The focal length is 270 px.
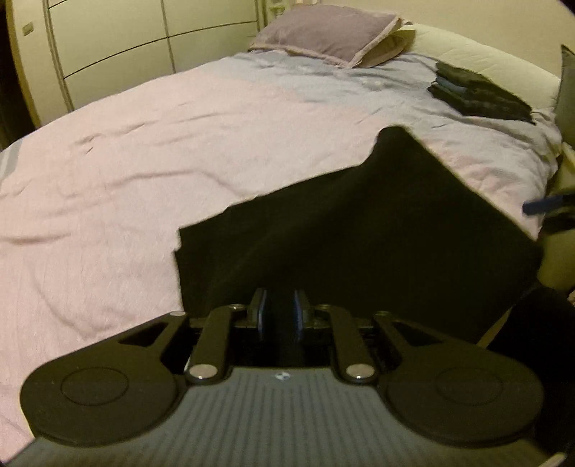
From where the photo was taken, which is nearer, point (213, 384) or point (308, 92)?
point (213, 384)

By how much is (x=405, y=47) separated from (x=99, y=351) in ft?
4.39

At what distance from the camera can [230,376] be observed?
0.06 meters

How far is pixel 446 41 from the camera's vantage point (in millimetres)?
771

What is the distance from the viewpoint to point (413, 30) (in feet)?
2.77

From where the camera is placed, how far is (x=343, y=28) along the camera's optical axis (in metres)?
0.79

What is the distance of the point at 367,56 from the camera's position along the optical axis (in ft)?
2.68

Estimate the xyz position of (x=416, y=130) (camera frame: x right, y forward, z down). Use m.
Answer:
(0.254, 0.449, -0.207)

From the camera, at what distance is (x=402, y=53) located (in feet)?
2.88

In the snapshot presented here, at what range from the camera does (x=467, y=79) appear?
0.50m

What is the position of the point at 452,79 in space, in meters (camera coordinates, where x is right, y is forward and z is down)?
(0.473, 0.552, -0.447)

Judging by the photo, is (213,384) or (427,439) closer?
(427,439)

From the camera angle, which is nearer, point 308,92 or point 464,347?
point 464,347

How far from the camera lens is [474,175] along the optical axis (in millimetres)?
350

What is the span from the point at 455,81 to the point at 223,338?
0.82m

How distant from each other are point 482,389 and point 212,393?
0.219 ft

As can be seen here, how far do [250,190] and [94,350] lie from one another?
11.86 inches
